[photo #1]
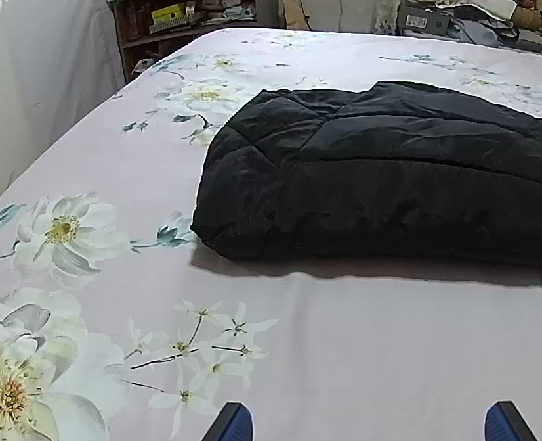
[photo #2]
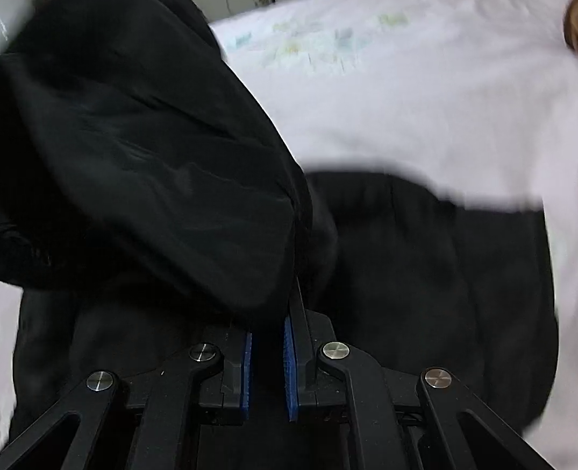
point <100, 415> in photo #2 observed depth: 5.4 cm
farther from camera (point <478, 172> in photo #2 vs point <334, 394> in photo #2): point <478, 172> in photo #2
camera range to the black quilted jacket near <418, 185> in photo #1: 34.4 cm
